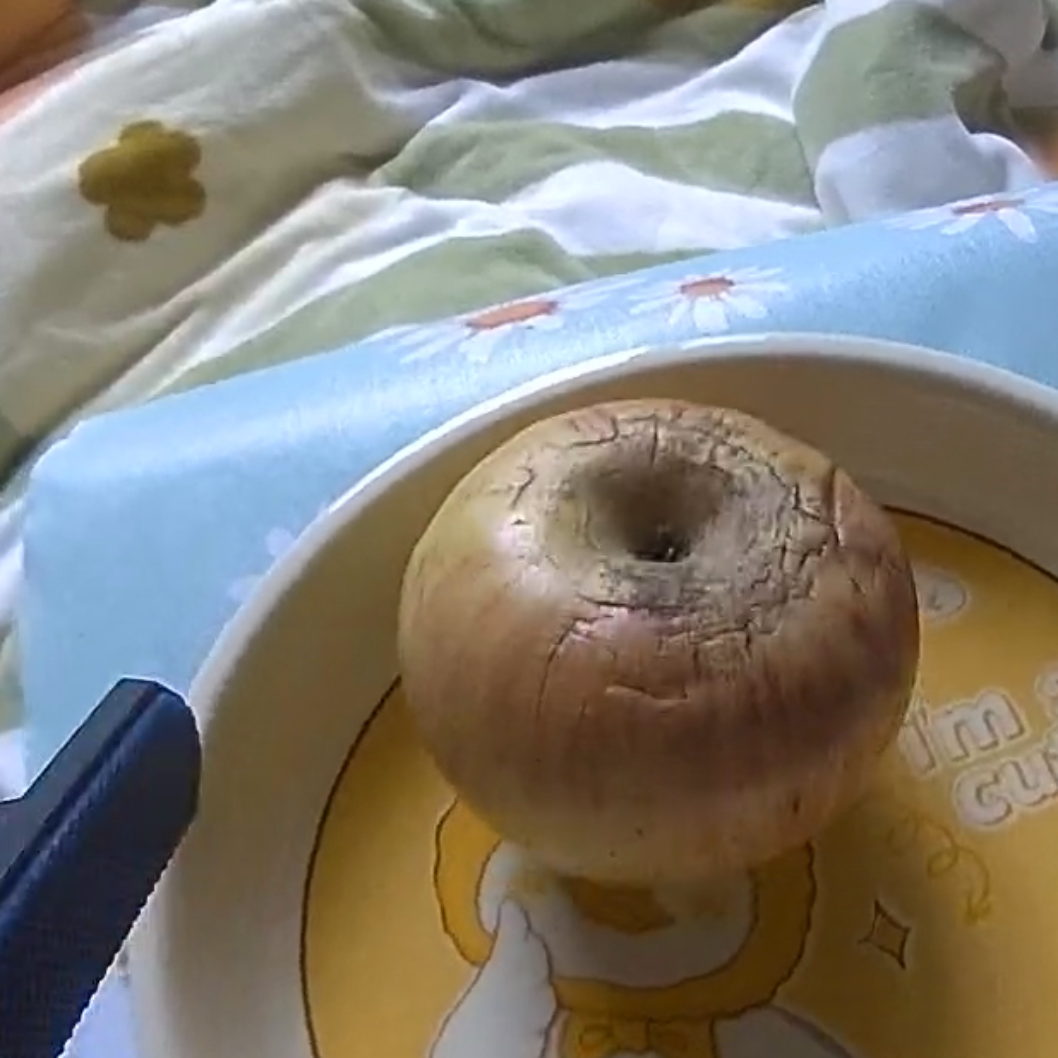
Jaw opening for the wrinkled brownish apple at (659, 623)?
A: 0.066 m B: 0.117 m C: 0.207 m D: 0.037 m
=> A
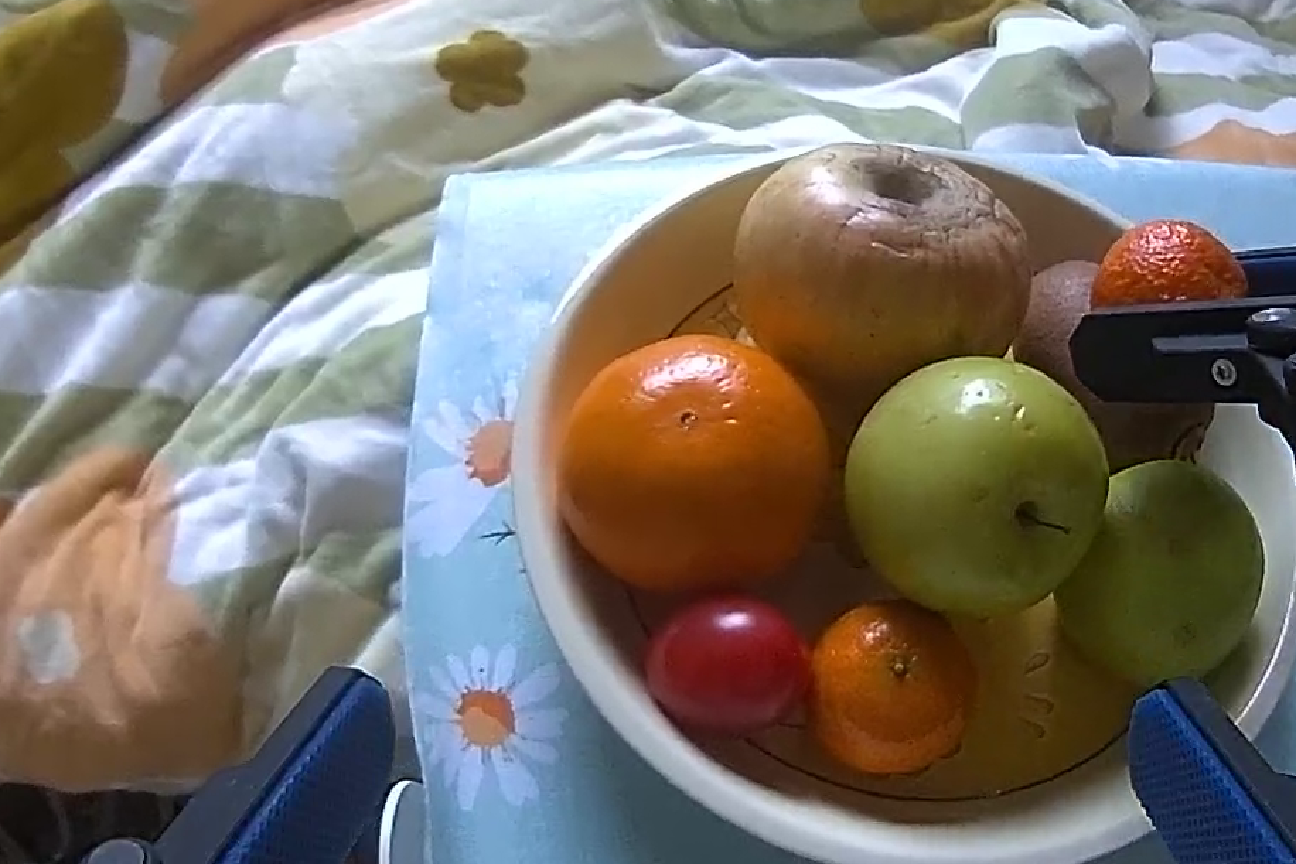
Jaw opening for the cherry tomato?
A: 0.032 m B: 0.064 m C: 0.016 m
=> A
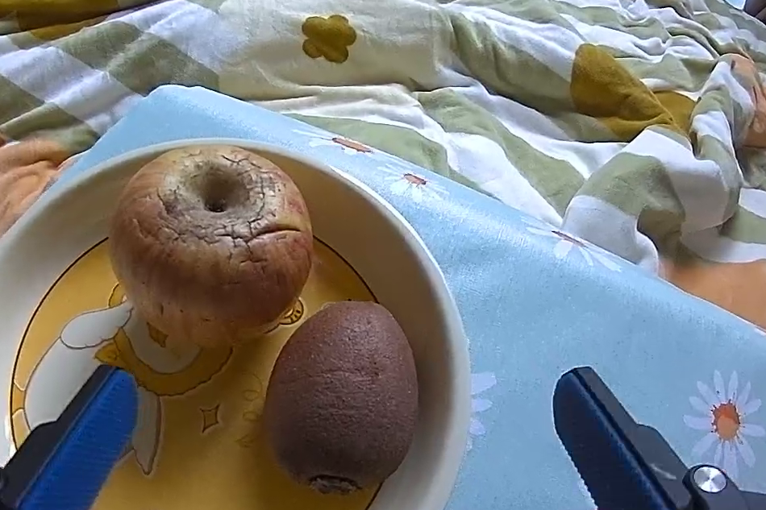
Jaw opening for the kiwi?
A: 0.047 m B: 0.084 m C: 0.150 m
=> A
